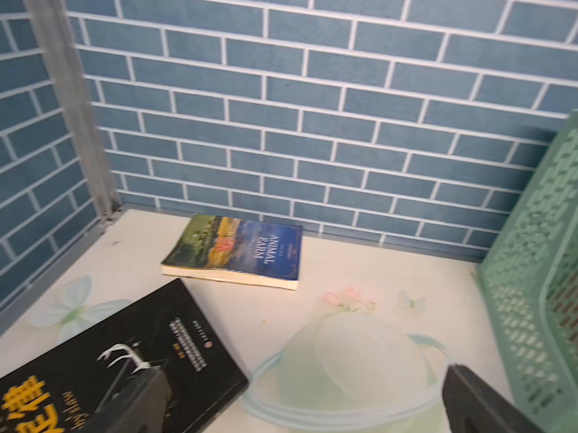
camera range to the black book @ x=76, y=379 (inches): 11.1
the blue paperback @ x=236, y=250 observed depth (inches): 19.2
